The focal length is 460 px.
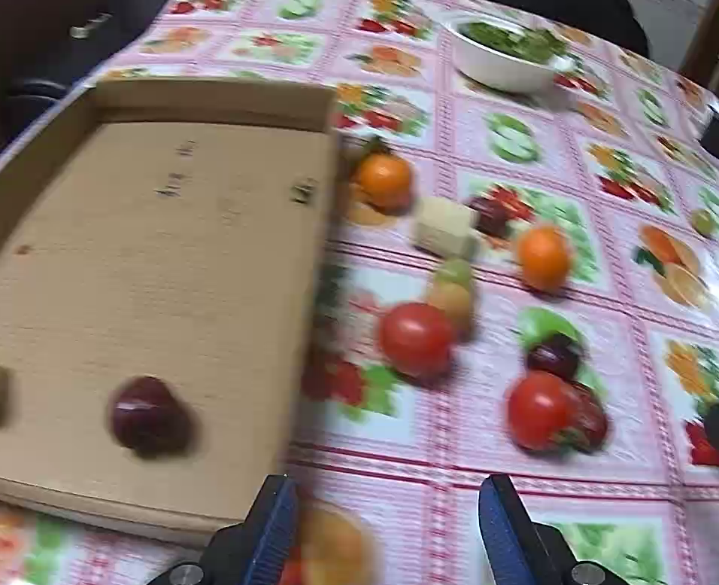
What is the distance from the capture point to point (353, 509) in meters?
0.159

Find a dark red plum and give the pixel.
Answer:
(148, 415)

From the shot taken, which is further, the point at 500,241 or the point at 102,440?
the point at 500,241

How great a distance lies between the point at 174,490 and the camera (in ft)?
0.495

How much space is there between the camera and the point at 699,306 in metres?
0.272

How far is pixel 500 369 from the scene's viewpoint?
0.213 m

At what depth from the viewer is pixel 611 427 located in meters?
0.183

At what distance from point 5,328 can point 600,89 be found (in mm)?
666

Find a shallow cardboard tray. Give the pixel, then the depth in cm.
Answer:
(229, 97), 31.9 cm

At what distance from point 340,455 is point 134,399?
0.082m

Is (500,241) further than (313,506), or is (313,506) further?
(500,241)

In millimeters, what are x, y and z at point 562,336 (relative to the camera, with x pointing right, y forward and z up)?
(97, 206, -19)

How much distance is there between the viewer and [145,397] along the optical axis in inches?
6.01

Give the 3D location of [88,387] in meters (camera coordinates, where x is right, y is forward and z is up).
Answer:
(-0.118, 0.173, -0.036)

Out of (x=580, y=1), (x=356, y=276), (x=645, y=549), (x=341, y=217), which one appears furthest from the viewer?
(x=580, y=1)

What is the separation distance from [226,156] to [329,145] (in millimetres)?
82

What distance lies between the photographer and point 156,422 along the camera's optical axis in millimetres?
150

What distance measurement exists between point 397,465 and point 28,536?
0.154 meters

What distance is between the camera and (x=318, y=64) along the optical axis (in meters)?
0.435
